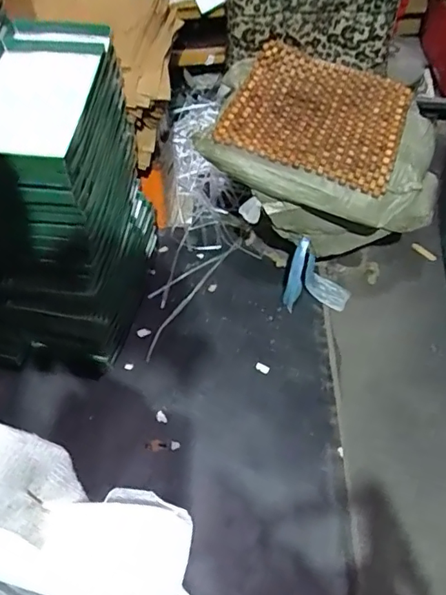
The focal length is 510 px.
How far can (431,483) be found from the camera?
1170 mm

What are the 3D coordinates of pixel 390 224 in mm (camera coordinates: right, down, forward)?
(432, -187, 1331)

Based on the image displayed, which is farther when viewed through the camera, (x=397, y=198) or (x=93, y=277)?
(x=397, y=198)

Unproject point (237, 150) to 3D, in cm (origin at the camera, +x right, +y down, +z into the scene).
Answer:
(3.2, -33.8, 118.5)

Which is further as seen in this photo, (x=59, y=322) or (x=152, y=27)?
(x=152, y=27)

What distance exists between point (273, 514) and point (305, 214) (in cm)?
69.6

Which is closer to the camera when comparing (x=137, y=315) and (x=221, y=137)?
(x=221, y=137)

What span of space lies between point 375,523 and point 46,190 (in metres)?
0.95

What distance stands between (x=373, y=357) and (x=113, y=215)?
29.87 inches

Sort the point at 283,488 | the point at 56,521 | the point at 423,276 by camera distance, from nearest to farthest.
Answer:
1. the point at 56,521
2. the point at 283,488
3. the point at 423,276

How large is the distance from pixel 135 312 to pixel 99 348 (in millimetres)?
218

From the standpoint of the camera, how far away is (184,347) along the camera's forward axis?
1.38m

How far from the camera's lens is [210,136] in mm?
1284

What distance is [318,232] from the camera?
1325mm

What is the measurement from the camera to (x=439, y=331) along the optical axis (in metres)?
1.38

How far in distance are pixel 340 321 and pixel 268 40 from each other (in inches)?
30.23

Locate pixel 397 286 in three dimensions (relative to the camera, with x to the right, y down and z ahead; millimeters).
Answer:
(505, -32, 1490)

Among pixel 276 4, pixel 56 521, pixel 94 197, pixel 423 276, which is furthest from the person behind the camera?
pixel 423 276

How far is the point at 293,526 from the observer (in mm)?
1108

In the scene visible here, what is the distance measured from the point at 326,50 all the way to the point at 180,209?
632mm

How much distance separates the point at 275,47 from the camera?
1.35m

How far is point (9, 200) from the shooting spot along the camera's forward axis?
915 mm

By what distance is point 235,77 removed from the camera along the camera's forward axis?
144.1 centimetres
